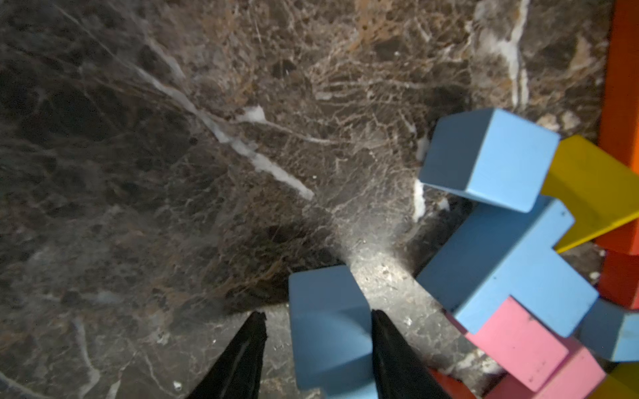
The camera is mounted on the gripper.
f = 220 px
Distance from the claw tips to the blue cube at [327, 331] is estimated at 20 mm.
